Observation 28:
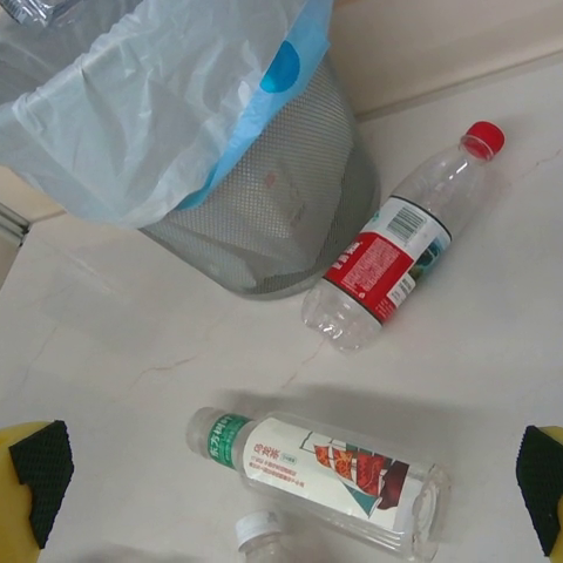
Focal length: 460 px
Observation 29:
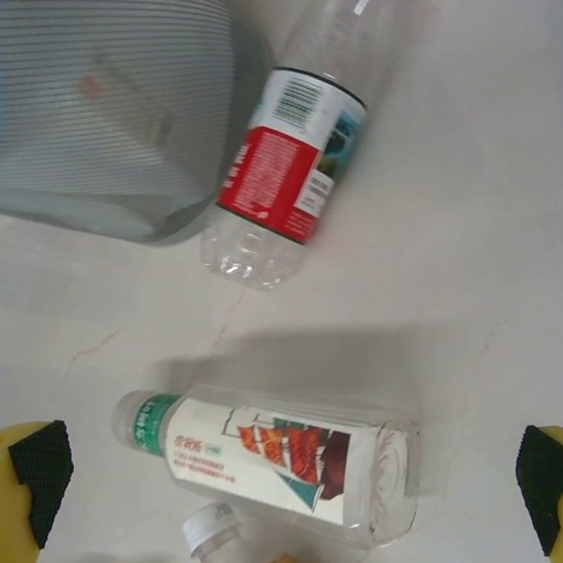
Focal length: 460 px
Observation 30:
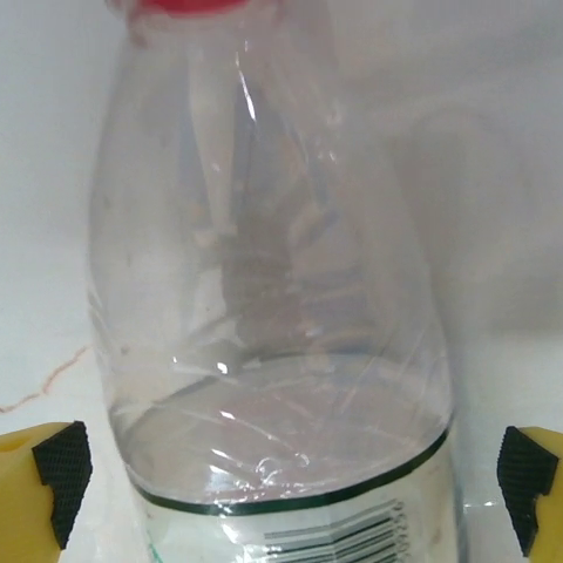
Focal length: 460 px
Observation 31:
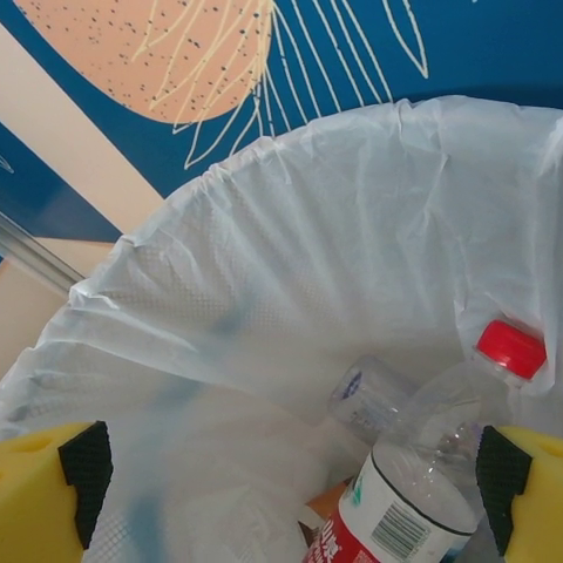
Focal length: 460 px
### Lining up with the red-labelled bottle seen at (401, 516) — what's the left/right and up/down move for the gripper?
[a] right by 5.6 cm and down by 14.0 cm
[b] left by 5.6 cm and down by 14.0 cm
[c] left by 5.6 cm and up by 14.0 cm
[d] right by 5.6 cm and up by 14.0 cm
[a]

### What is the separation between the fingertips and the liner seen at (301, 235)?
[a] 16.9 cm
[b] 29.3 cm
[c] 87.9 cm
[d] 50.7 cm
[a]

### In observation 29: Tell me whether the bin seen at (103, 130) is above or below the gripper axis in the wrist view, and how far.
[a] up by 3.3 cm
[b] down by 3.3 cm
[a]

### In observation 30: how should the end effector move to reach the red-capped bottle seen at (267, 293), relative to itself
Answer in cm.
left by 0.7 cm, up by 1.6 cm and forward by 3.6 cm

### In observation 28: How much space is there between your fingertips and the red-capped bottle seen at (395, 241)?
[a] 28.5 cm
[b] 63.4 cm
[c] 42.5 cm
[a]

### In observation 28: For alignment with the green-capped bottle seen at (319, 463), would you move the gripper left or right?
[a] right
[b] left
[a]

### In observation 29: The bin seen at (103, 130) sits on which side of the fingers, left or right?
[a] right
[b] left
[b]

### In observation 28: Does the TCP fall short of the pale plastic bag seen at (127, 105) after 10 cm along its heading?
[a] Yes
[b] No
[a]

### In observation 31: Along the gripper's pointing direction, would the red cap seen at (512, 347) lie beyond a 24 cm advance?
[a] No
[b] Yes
[a]

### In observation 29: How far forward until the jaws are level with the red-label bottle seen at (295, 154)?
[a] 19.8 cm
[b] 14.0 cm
[a]

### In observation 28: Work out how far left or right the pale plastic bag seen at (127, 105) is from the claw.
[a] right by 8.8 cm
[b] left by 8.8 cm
[b]

